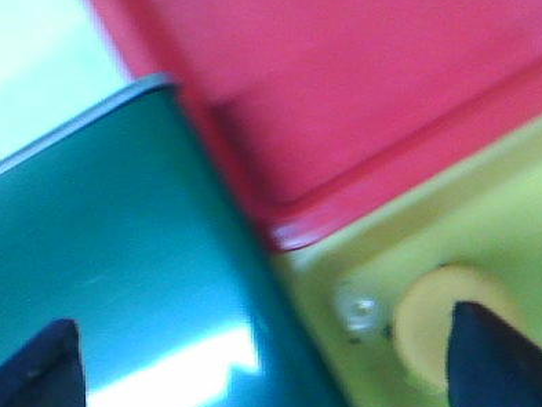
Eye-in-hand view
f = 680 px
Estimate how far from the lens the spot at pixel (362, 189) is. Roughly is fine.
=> Around 26 centimeters
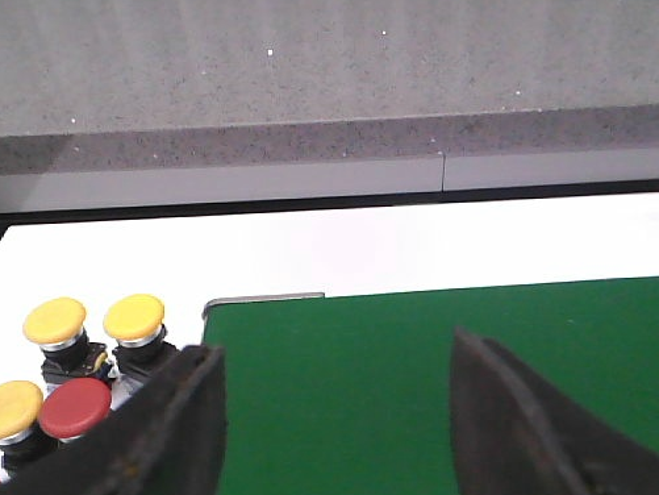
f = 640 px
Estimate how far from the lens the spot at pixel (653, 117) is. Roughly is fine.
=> Around 53 centimeters
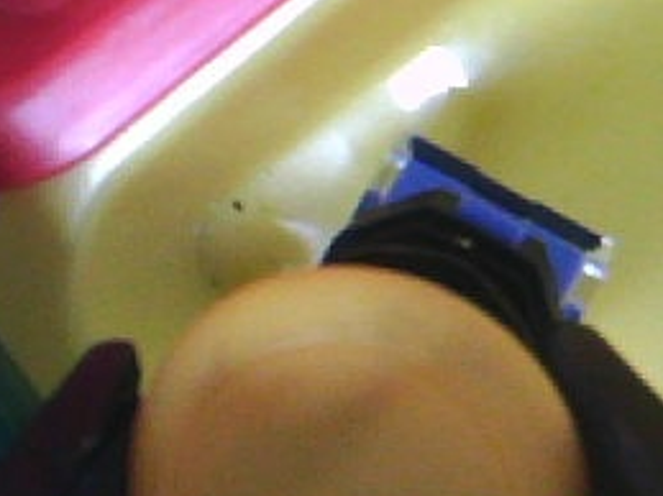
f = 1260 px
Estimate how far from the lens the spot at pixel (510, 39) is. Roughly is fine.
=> Around 19 centimeters
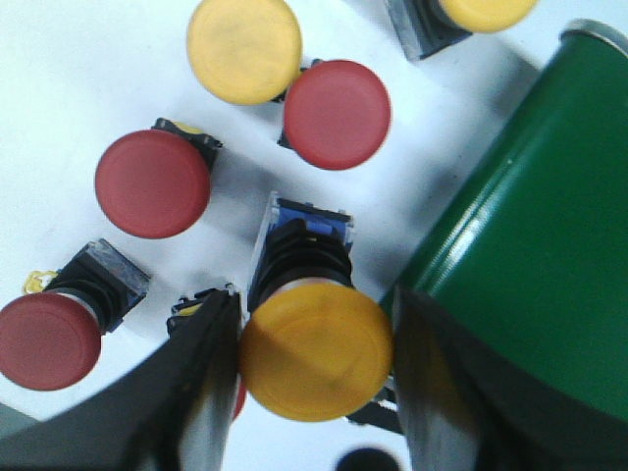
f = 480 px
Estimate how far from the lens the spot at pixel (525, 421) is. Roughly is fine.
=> Around 7 centimeters
